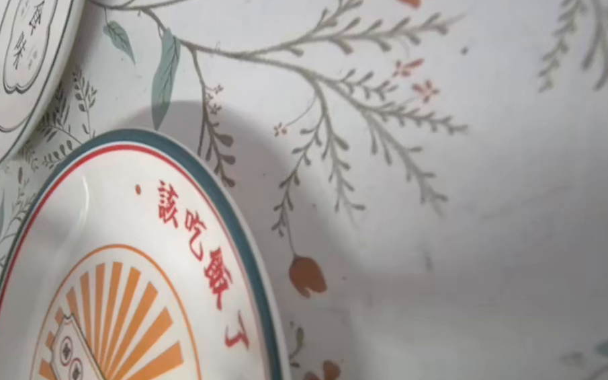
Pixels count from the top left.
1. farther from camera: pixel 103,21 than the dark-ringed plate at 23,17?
no
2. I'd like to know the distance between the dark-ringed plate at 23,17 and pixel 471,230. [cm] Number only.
29.6
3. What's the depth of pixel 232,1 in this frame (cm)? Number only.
16.1
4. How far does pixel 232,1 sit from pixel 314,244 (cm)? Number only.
8.9
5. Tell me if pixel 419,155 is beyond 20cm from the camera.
no
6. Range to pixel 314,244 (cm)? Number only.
12.0
